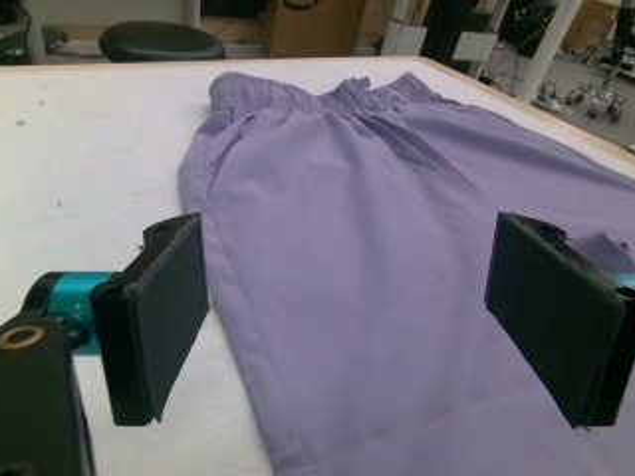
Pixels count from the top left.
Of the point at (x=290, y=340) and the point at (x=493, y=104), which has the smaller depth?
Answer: point at (x=290, y=340)
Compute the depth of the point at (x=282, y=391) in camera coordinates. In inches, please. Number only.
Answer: 6.7
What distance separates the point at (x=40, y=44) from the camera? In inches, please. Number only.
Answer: 56.8
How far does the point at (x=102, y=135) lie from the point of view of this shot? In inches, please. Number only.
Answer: 11.5
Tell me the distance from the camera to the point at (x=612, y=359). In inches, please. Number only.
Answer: 2.8
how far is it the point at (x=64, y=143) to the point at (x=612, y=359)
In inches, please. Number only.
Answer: 12.1
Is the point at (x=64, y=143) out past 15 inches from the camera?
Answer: no
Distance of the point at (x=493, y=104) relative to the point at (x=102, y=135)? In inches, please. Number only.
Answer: 17.8
